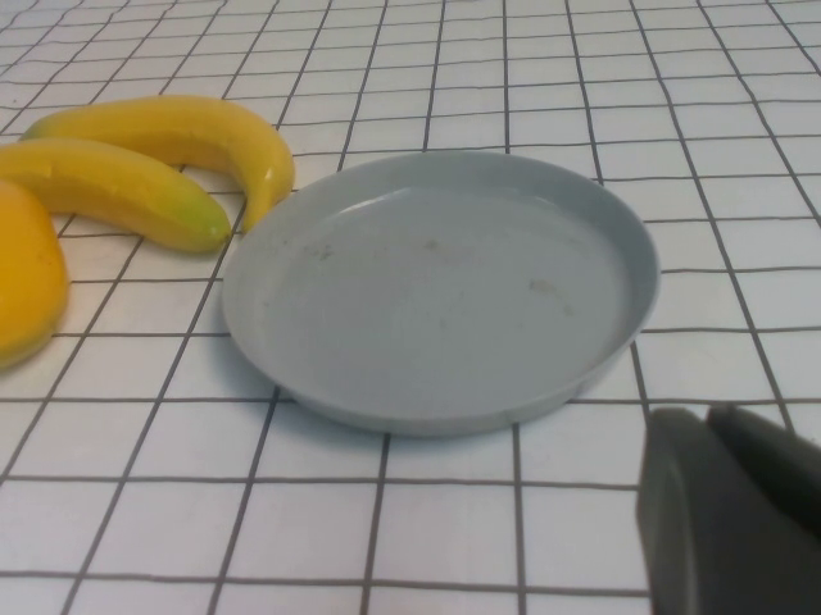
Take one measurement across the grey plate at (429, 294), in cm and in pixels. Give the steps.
Physical span: about 18.4 cm
Edges: (223, 294), (656, 294)
Span in the image = 656 - 223 = 433 px
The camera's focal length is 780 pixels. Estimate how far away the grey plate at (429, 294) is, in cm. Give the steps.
Depth = focal length * physical span / span in the image = 780 * 18.4 / 433 = 33.1 cm
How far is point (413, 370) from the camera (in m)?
0.318
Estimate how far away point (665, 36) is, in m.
0.540
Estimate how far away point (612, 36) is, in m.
0.550
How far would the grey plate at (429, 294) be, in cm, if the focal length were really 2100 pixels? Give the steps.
Depth = focal length * physical span / span in the image = 2100 * 18.4 / 433 = 89.2 cm
